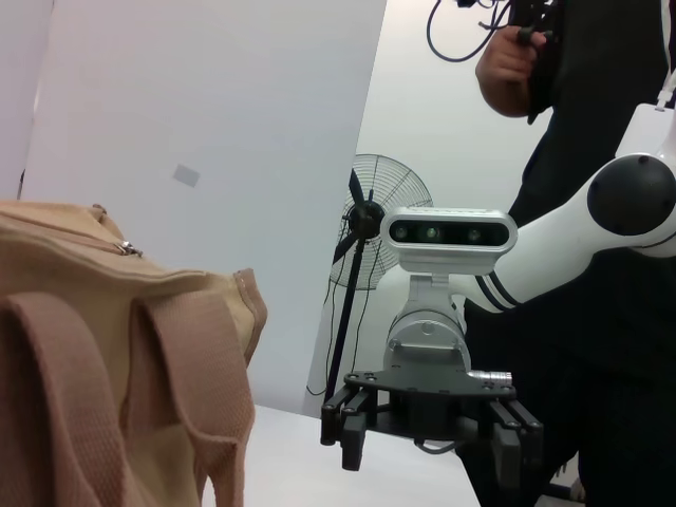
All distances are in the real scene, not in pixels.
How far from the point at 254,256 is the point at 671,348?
21.33 inches

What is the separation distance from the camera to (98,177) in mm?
810

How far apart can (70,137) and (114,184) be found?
0.255 ft

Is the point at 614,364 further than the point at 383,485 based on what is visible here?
Yes

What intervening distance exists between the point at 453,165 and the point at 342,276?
0.66 meters

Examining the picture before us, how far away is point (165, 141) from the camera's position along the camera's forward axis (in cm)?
80.4

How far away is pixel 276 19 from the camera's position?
785mm

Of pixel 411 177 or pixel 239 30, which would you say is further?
pixel 411 177

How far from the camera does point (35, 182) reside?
0.81m

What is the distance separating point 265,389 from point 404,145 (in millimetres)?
1908

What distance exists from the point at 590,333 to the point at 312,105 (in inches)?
18.70

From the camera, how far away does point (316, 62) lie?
2.591 ft

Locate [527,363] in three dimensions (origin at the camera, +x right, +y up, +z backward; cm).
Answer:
(28.0, -15.4, -92.3)

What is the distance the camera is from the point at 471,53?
8.328 feet

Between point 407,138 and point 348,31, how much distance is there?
1.84 meters

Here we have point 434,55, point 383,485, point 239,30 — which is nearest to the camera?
point 383,485

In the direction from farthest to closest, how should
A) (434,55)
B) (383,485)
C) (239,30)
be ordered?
1. (434,55)
2. (239,30)
3. (383,485)

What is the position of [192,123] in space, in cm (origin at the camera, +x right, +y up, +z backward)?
(-17.1, 16.6, -80.1)

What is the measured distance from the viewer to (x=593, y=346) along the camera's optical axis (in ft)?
2.84

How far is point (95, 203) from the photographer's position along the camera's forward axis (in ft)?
2.66

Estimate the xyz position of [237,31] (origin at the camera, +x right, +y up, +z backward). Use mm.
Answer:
(-114, 274, -788)

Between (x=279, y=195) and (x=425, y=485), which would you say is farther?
(x=279, y=195)

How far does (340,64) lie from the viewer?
2.591 ft
